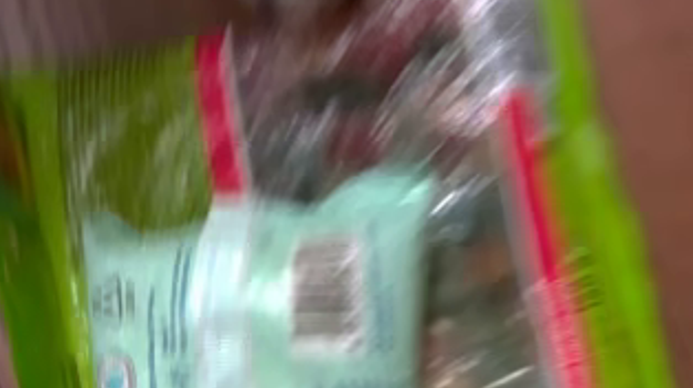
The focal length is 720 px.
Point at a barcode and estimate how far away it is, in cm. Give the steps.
Pixel: (327, 270)
Opposite edges: (327, 239), (327, 351)
Size in pixels = 351 - 239 = 112 px
True size ≈ 2.4 cm
Distance from the camera = focal length · true size / size in pixels = 720 · 2.4 / 112 = 15.4 cm
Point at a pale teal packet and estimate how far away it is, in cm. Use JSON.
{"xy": [257, 307], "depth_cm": 15.1}
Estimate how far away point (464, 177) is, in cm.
18.4
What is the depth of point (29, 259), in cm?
17.4
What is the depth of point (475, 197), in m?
0.183
